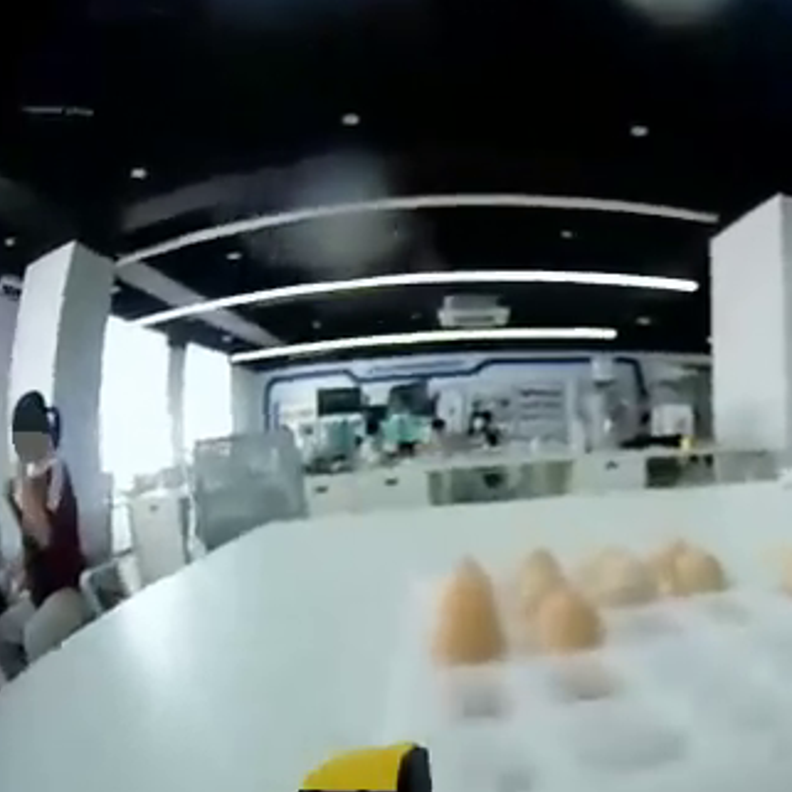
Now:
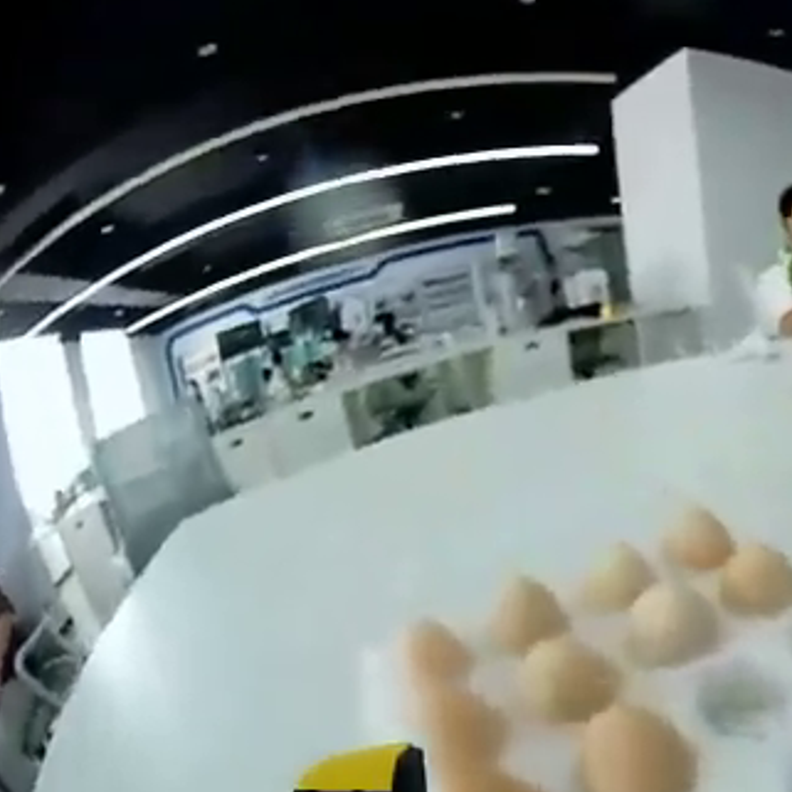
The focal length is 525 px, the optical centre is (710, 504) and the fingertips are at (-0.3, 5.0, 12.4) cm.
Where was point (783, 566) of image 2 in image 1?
[714, 566]
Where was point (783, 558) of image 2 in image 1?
[717, 564]
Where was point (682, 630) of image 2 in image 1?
[630, 588]
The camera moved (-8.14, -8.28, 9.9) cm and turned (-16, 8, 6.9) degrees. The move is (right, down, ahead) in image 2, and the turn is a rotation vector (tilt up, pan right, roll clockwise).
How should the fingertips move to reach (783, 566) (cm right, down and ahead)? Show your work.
In image 1: (714, 566)
Lens distortion: small
With the camera's turn undone = (714, 566) rotated by (16, -8, -6.9) degrees = (638, 422)
Parallax in x = 638 - 783 = -145 px
Pixels from centre = 638 - 710 = -72 px
Depth = (focal length · move right - pixels from centre · move ahead) / parallax = (525 · (-8.14) - (-72) · 9.9) / (-145) = (-4273.5 - (-712.8)) / (-145) = -3560.7 / (-145) = 24.6 cm
Right of the camera = (x - centre x) · depth / focal length = (783 - 710) · 24.6 / 525 = 3.4 cm
Down from the camera = (y - centre y) · depth / focal length = (566 - 504) · 24.6 / 525 = 2.9 cm
Offset = (right, down, depth) - fingertips = (3.4, 2.9, 24.6) - (-0.3, 5.0, 12.4) = (3.7, -2.1, 12.2) cm
Would the fingertips close on that exact spot? no
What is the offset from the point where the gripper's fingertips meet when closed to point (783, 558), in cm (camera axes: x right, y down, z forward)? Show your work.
In image 1: (717, 564)
Lens distortion: small
With the camera's turn undone = (717, 564) rotated by (16, -8, -6.9) degrees = (641, 420)
Parallax in x = 641 - 783 = -142 px
Pixels from centre = 641 - 710 = -69 px
Depth = (focal length · move right - pixels from centre · move ahead) / parallax = (525 · (-8.14) - (-69) · 9.9) / (-142) = (-4273.5 - (-683.1)) / (-142) = -3590.4 / (-142) = 25.3 cm
Right of the camera = (x - centre x) · depth / focal length = (783 - 710) · 25.3 / 525 = 3.5 cm
Down from the camera = (y - centre y) · depth / focal length = (558 - 504) · 25.3 / 525 = 2.6 cm
Offset = (right, down, depth) - fingertips = (3.5, 2.6, 25.3) - (-0.3, 5.0, 12.4) = (3.8, -2.4, 12.9) cm
Would the fingertips close on that exact spot? no
